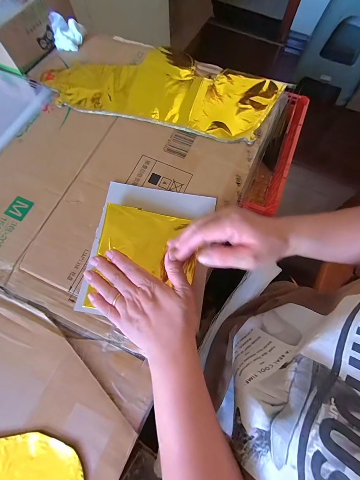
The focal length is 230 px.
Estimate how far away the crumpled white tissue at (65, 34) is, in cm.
44.9
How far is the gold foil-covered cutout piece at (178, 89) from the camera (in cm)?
41.7
